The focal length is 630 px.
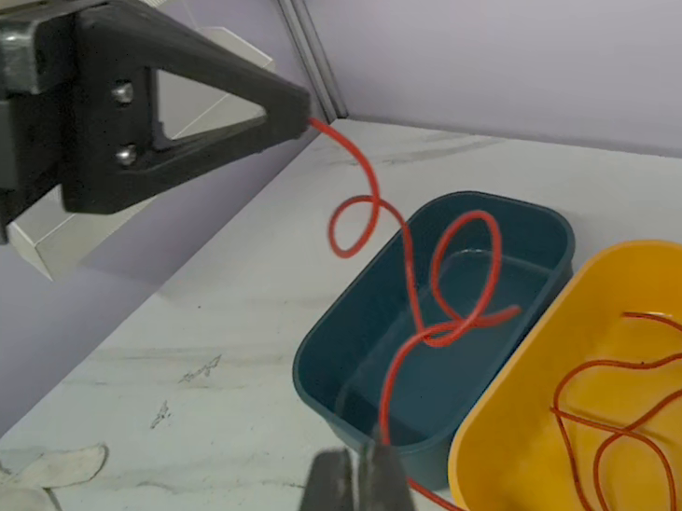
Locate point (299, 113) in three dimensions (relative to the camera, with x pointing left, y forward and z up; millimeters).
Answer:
(15, 219, 48)

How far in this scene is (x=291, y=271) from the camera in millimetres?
742

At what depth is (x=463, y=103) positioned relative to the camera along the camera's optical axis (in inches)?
32.31

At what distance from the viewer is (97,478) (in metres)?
0.635

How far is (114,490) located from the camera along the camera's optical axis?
2.020 ft

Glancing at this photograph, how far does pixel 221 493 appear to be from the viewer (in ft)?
1.860

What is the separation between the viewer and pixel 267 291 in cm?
73.3

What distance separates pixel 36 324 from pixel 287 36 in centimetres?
50.2

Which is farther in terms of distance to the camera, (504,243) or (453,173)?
(453,173)

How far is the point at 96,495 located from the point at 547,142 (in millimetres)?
572

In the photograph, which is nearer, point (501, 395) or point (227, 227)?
point (501, 395)

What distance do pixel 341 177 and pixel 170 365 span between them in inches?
12.10

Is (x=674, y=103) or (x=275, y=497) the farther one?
(x=674, y=103)

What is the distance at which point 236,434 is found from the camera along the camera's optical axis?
1.989 ft

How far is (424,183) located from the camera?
76.5cm

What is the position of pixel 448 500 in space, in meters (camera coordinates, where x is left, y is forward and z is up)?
(-0.076, 0.484, -0.155)

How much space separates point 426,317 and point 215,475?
22.2cm

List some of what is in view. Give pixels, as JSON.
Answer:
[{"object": "red cable", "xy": [374, 182]}, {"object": "blue tray", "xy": [539, 258]}]
